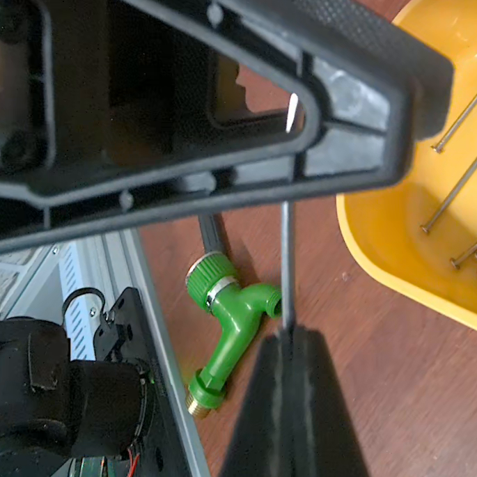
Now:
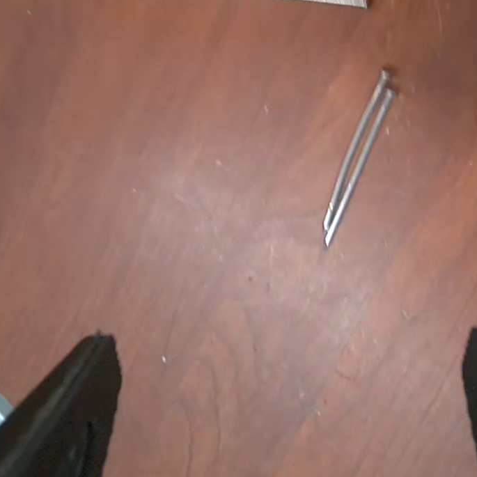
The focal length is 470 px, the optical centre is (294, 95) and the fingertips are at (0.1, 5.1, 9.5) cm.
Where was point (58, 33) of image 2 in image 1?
[430, 325]
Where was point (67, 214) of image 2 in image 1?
out of view
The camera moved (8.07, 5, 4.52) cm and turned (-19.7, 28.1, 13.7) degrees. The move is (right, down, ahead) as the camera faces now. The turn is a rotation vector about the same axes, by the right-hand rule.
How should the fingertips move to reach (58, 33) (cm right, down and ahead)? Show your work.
Match in image 1: (430, 325)
Lens distortion: small
Corrected for the turn = (430, 325) rotated by (19.7, -28.1, -13.7) degrees = (219, 135)
Disparity in x = 219 - 58 = 161 px
Pixels from centre = 219 - 294 = -75 px
Depth = (focal length * move right - pixels from centre * move ahead) / disparity = (470 * 8.07 - (-75) * 4.52) / 161 = (3792.9 - (-339)) / 161 = 4131.9 / 161 = 25.7 cm
Right of the camera ~ -12.9 cm
Down from the camera ~ -3.2 cm
Offset = (right, down, depth) - fingertips = (-12.9, -3.2, 25.7) - (0.1, 5.1, 9.5) = (-13.0, -8.3, 16.2) cm
Would closing now pinch that exact spot? no
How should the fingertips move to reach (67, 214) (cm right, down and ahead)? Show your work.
Match in image 1: out of view, so can't triangulate
Estimated depth ~ 26.3 cm
Right of the camera ~ -12.7 cm
Down from the camera ~ 6.2 cm
Offset = (right, down, depth) - fingertips = (-12.7, 6.2, 26.3) - (0.1, 5.1, 9.5) = (-12.8, 1.1, 16.8) cm
Would closing now pinch that exact spot? no
